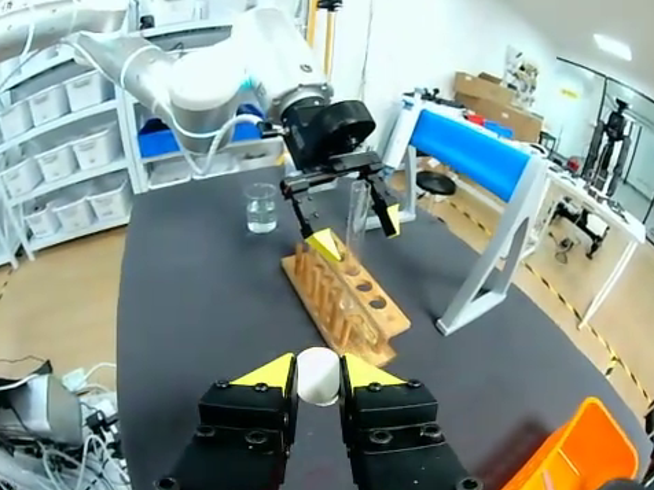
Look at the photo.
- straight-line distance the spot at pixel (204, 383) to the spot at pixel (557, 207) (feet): 11.4
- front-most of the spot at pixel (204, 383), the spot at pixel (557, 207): spot at pixel (204, 383)
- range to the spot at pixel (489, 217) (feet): 7.7
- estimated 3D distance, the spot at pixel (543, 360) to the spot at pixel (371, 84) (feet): 9.2
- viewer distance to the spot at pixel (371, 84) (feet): 8.3
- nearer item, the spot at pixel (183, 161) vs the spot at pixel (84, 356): spot at pixel (84, 356)
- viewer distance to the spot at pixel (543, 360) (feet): 1.1
